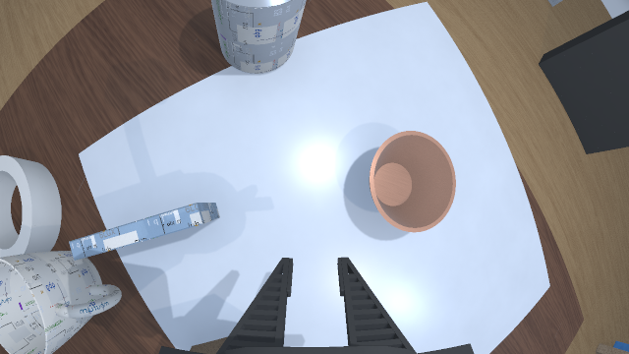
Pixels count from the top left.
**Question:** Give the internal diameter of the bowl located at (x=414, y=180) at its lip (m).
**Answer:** About 0.079 metres.

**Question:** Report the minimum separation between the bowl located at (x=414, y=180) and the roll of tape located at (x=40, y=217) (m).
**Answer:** About 0.299 metres.

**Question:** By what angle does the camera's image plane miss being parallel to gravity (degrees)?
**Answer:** About 78°.

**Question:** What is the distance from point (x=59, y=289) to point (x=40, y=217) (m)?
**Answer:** About 0.084 metres.

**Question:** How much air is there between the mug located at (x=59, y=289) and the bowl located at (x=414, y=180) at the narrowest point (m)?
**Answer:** About 0.217 metres.

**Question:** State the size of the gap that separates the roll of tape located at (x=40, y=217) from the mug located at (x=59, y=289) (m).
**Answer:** About 0.008 metres.

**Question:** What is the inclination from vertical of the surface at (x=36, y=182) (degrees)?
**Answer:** About 0°.

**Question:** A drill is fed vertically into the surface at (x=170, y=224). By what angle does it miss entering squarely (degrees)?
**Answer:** About 0°.

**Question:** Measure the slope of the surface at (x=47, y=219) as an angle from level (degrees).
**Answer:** About 90°.

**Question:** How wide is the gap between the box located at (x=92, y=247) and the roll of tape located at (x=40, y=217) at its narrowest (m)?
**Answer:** About 0.074 metres.

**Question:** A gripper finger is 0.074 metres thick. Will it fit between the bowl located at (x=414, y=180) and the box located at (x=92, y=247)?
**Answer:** Yep.

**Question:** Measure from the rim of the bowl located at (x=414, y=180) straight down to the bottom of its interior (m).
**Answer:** About 0.045 metres.

